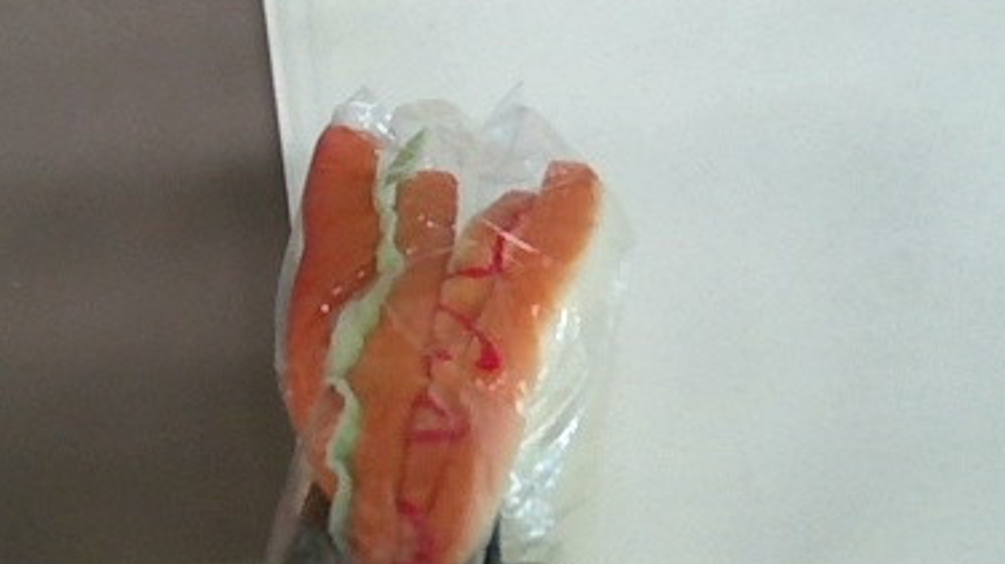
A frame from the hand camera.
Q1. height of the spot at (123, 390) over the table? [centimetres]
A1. Its height is 0.0cm.

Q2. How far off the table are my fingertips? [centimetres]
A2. The tips are 17.0cm up.

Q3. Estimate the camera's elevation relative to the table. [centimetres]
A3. It's 32.2cm up.

